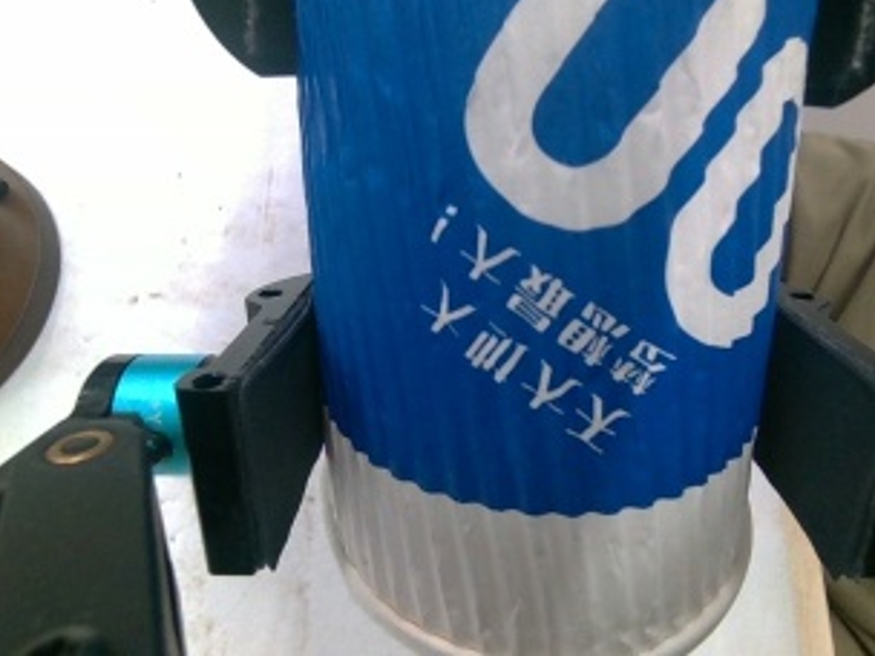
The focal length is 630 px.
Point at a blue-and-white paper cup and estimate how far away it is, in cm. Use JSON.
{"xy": [551, 107], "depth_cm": 5.6}
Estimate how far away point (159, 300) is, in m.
0.207
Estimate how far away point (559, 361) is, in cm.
6.5
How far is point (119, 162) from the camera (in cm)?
22.4
